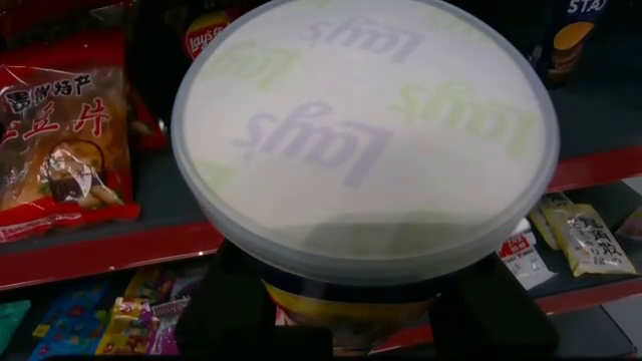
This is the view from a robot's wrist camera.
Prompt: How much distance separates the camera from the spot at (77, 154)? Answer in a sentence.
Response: Along the camera's viewing axis, the spot at (77, 154) is 37.1 centimeters out.

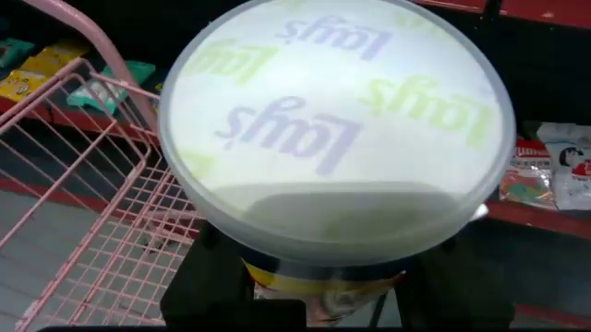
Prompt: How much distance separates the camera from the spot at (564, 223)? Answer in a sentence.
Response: Along the camera's viewing axis, the spot at (564, 223) is 67.5 centimeters out.

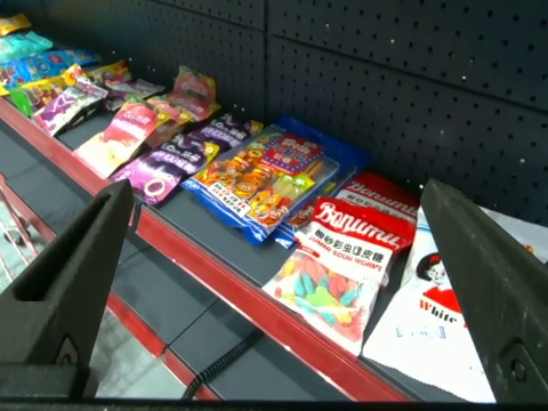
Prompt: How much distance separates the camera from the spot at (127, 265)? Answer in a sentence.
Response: Along the camera's viewing axis, the spot at (127, 265) is 94.5 centimeters out.

